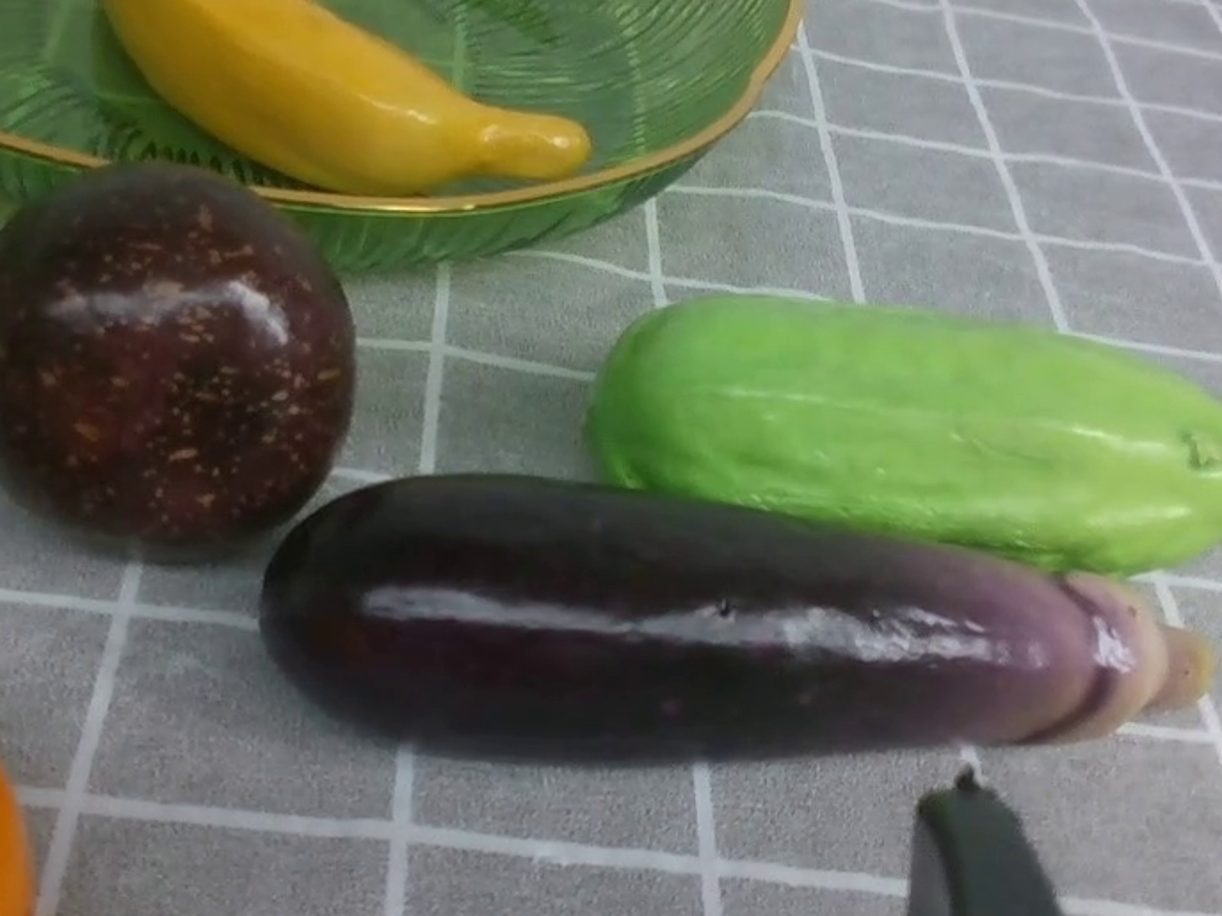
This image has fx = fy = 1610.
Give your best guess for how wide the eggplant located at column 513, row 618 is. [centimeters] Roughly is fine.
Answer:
Approximately 4 centimeters.
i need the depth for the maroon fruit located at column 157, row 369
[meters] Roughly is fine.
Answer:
Approximately 0.24 meters.
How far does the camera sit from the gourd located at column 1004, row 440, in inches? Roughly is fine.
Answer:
Approximately 11 inches.
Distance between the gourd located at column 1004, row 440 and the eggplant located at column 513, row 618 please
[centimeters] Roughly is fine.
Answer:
Approximately 10 centimeters.
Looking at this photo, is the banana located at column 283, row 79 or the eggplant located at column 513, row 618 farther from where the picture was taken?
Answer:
The banana.
